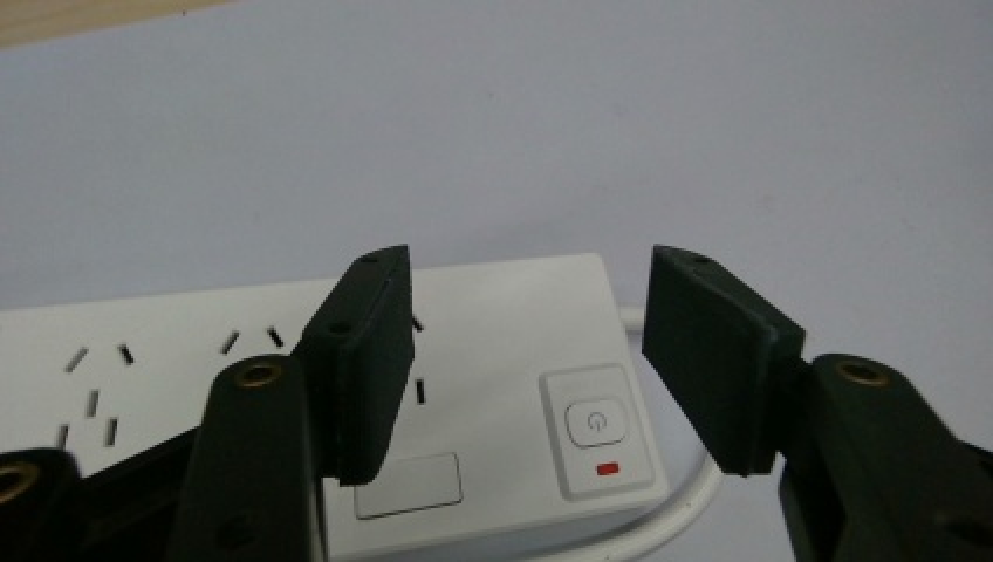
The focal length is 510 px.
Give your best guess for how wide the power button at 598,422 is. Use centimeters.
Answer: Probably around 1.7 cm.
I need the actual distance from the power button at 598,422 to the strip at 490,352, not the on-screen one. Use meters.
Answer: Straight line: 0.039 m.
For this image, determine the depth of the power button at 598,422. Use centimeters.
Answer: Approximately 15.3 cm.
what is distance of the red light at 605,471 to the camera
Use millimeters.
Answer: About 147 mm.
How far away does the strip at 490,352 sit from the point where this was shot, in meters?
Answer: I'd estimate 0.162 m.
